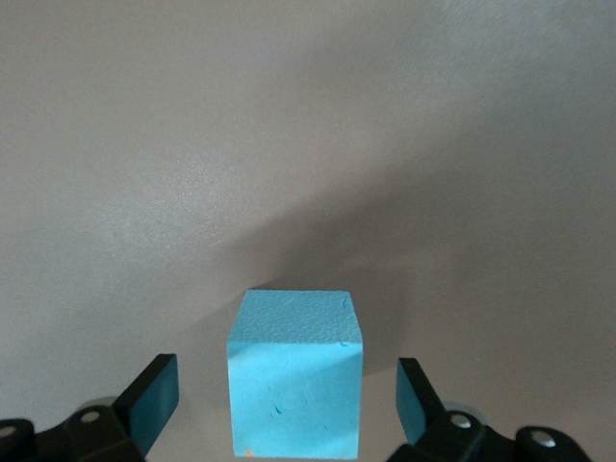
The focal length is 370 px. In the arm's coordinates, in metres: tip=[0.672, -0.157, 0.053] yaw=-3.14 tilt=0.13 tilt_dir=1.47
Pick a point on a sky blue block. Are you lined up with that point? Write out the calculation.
Sky blue block: pixel (294, 346)
Going straight down, the gripper lands at: (287, 376)
Offset right in the image ≈ 0.004 m
Offset up in the image ≈ 0.015 m
Image right, in the arm's axes = (cos(yaw), sin(yaw)) = (cos(-3.14), sin(-3.14)) = (-1.000, -0.002)
Image up, in the arm's axes = (-sin(yaw), cos(yaw)) = (0.002, -1.000)
Move = offset right × image right + offset up × image up = 0.004 × (-1.000, -0.002) + 0.015 × (0.002, -1.000) = (-0.004, -0.015) m
Target = tip + move = (0.672, -0.157) + (-0.004, -0.015) = (0.668, -0.172) m
Length of the move = √((-0.004)² + (-0.015)²) = 0.016 m
Lined up (within 0.02 m)? 0.016 < 0.02, so yes
